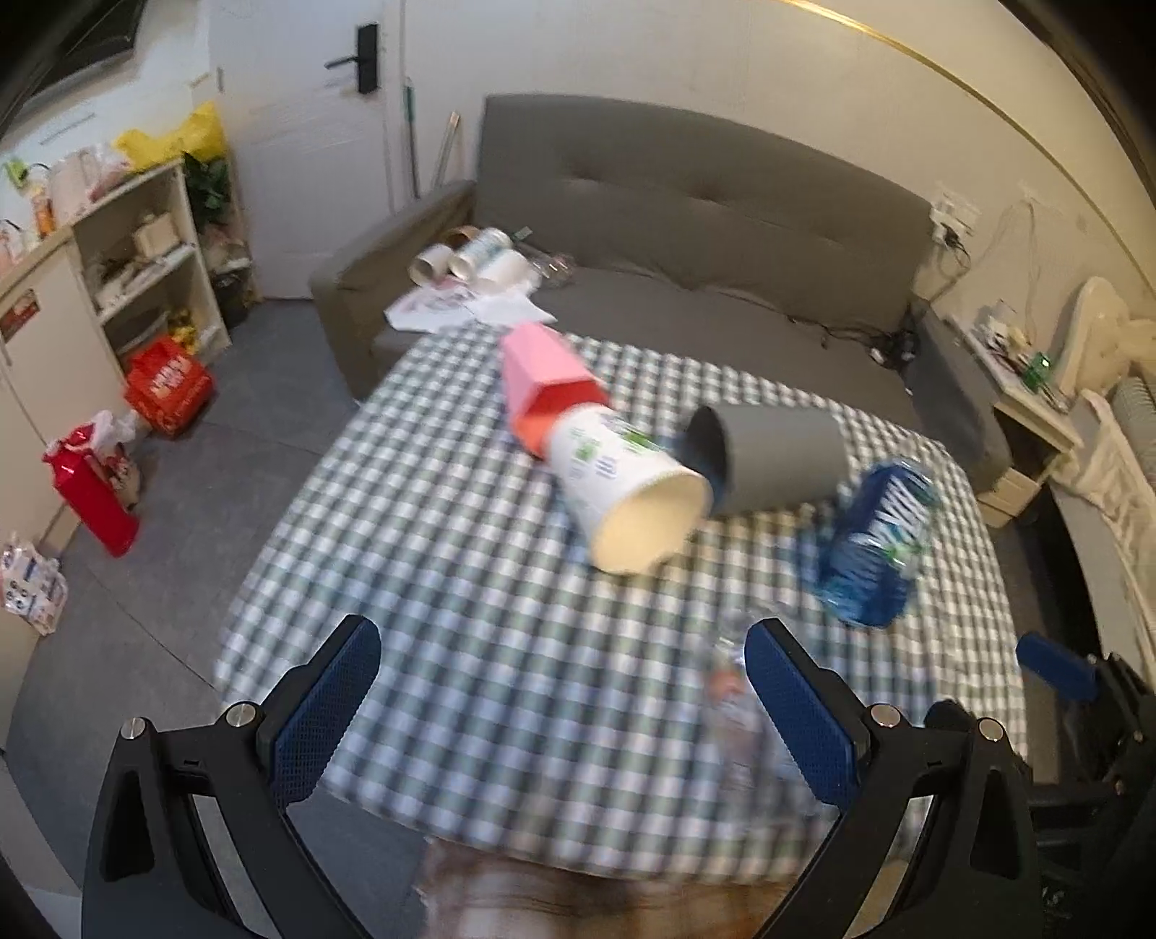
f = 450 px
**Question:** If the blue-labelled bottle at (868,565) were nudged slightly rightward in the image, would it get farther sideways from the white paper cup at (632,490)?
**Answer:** Yes

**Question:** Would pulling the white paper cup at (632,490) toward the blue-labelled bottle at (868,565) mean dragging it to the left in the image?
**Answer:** No

